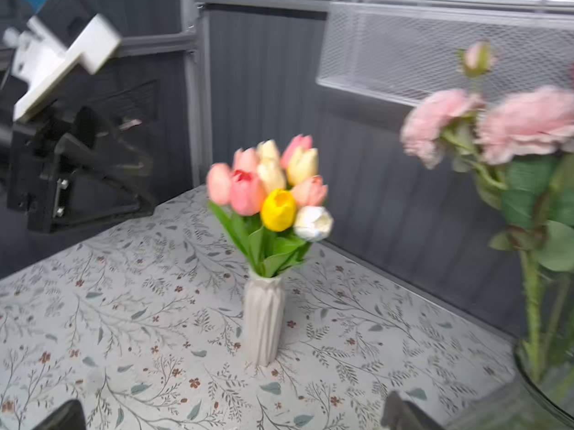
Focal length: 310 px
<question>Is the end effector offset to the left relative to the white vase near 263,291?</question>
<answer>yep</answer>
<question>Moving 10 cm along the pointing direction, do the gripper's fingertips overshoot the white vase near 263,291?</question>
<answer>nope</answer>
<question>If the gripper's fingertips can travel only 11 cm, is the pink tulip near 248,193 within reach?</question>
<answer>nope</answer>
<question>The pink tulip near 248,193 remains still. In the picture, must the white vase near 263,291 travel down or up to get to it?</question>
<answer>up</answer>
